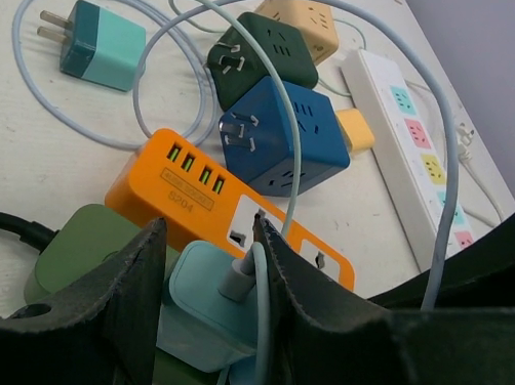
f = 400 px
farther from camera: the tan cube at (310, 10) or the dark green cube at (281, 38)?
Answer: For the tan cube at (310, 10) versus the dark green cube at (281, 38), the deeper object is the tan cube.
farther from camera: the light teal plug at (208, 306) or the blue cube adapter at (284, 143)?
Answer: For the light teal plug at (208, 306) versus the blue cube adapter at (284, 143), the deeper object is the blue cube adapter.
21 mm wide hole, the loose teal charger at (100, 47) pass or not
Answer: No
